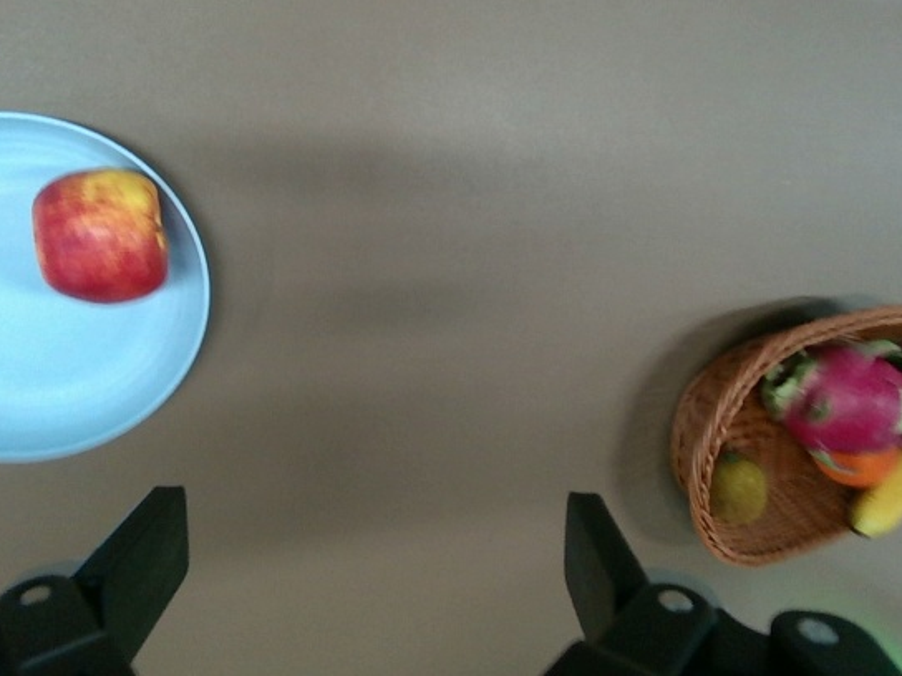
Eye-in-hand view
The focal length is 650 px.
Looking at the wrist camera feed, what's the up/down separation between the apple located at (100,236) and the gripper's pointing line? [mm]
73 up
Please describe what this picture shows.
The picture shows a red and yellow apple on a light blue plate at the left and a wicker basket of assorted fruit at the right, on a plain greyish-brown surface, with black gripper fingers visible at the bottom.
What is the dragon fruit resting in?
A brown wicker basket.
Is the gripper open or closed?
The gripper is open.
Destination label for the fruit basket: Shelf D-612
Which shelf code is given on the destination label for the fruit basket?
The destination label gives the shelf code D-612.
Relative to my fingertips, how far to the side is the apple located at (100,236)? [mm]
151 to the left
